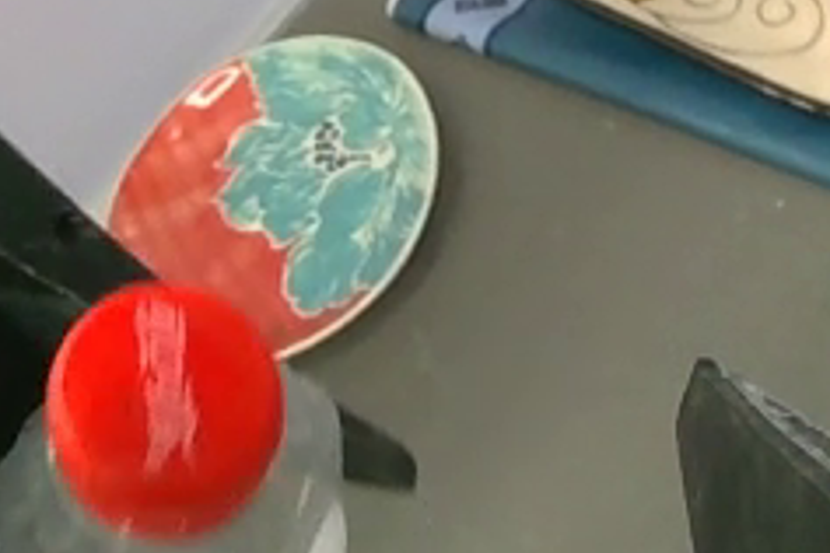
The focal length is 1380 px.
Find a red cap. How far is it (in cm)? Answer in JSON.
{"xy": [159, 379], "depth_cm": 17.1}
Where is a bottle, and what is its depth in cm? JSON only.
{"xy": [169, 502], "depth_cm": 17.2}
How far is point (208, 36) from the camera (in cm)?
94.1
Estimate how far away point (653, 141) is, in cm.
71.7
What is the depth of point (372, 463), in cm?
26.9
